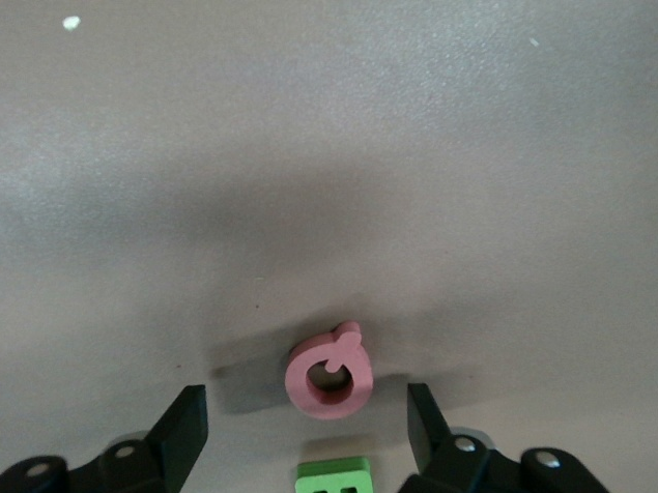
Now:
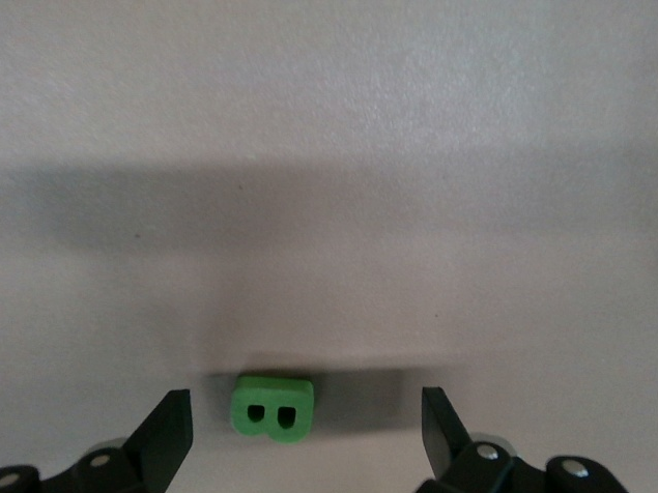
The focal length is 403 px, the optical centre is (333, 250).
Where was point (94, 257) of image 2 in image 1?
[147, 392]
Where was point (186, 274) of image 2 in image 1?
[228, 390]
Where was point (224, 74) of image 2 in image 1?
[215, 214]
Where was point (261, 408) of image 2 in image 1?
[324, 492]
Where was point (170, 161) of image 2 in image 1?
[189, 299]
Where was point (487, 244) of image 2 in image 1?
[506, 303]
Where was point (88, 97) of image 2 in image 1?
[106, 264]
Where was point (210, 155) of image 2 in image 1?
[222, 286]
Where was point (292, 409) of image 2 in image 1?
[353, 488]
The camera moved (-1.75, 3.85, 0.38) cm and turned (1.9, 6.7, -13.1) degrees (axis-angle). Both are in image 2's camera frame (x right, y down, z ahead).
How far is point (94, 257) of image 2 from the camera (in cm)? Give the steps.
In image 1: (147, 392)
Lens distortion: small
Without the rotation = (147, 392) rotated by (-1.9, -6.7, 13.1) degrees = (52, 362)
Shift in y = 362 − 257 = 105 px
Pixels from centre = 362 − 250 = 112 px
Depth = (focal length × move down − pixels from centre × move ahead) / shift = (403 × 3.85 − 112 × 0.38) / 105 = (1551.55 − 42.56) / 105 = 1508.99 / 105 = 14.4 cm
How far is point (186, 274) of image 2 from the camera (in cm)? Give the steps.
In image 1: (228, 390)
Lens distortion: small
Without the rotation = (228, 390) rotated by (-1.9, -6.7, 13.1) degrees = (142, 377)
Shift in y = 377 − 274 = 103 px
Pixels from centre = 377 − 250 = 127 px
Depth = (focal length × move down − pixels from centre × move ahead) / shift = (403 × 3.85 − 127 × 0.38) / 103 = (1551.55 − 48.26) / 103 = 1503.29 / 103 = 14.6 cm
